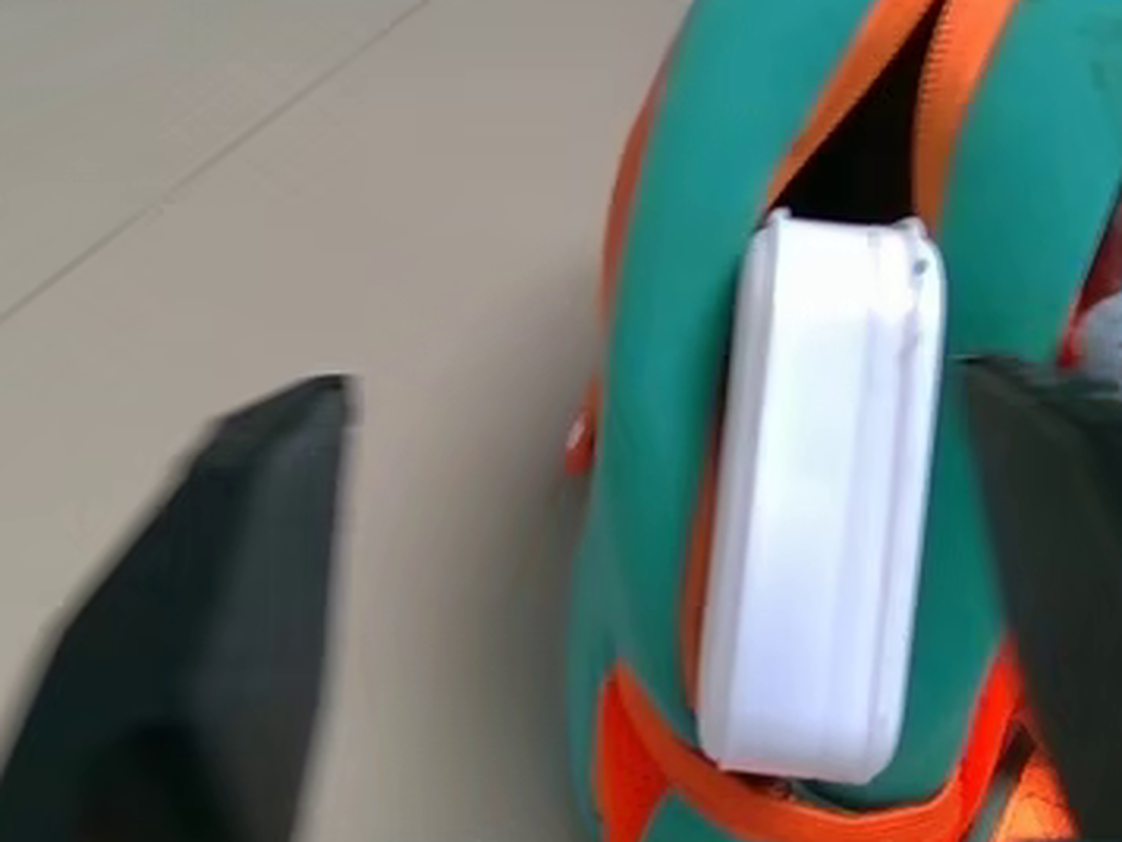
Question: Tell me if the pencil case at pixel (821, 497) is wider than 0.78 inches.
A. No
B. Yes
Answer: B.

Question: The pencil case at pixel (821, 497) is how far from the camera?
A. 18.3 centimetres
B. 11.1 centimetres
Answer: A.

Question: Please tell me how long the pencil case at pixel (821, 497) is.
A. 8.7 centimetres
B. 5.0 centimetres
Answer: A.

